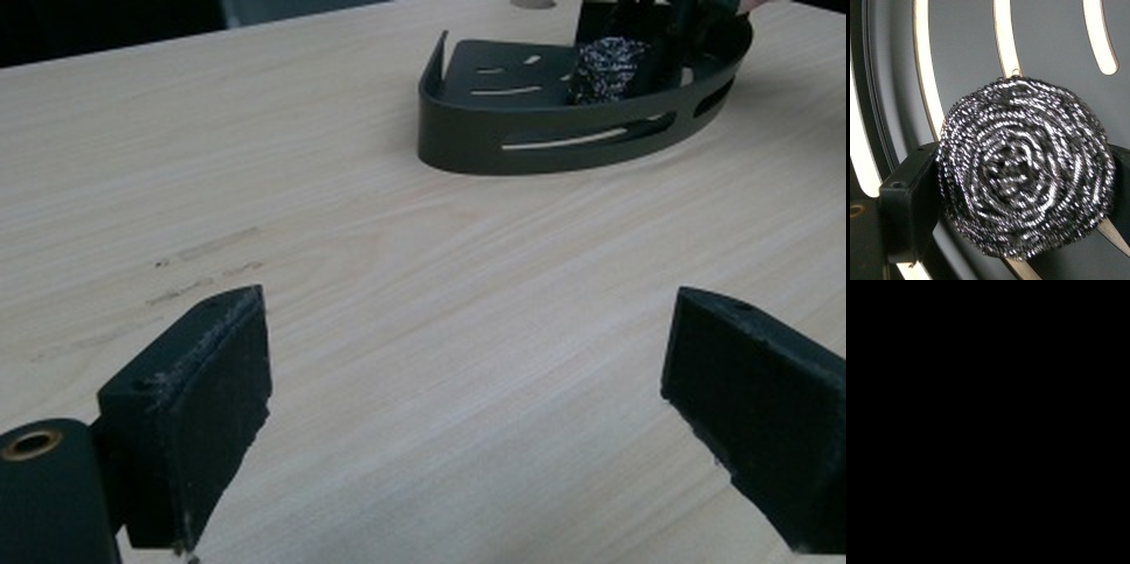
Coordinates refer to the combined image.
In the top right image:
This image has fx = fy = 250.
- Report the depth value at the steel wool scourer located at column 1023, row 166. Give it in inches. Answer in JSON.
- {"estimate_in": 2.5}
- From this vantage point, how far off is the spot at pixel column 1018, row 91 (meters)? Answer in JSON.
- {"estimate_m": 0.068}
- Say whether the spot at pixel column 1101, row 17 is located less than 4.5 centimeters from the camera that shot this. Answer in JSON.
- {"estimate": false}
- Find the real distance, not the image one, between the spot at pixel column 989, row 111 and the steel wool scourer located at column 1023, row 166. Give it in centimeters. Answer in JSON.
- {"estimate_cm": 1.7}
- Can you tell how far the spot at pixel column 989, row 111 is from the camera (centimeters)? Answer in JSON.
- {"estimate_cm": 6.8}
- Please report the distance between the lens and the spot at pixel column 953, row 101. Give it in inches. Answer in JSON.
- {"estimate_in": 4.8}
